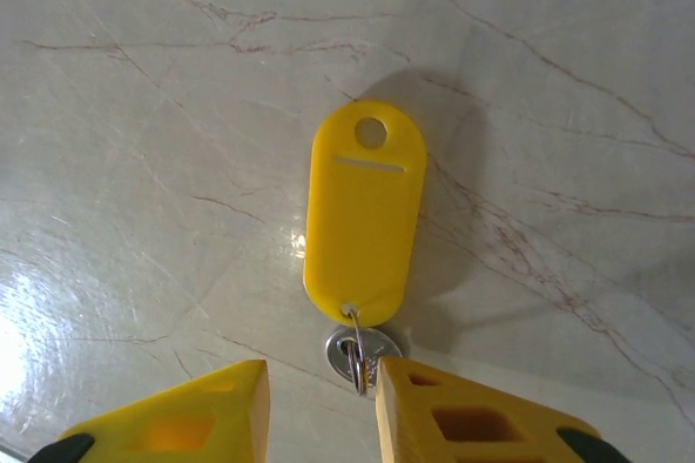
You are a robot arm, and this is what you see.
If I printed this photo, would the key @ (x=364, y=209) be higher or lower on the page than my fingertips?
higher

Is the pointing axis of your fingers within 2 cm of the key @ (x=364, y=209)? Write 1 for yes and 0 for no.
0

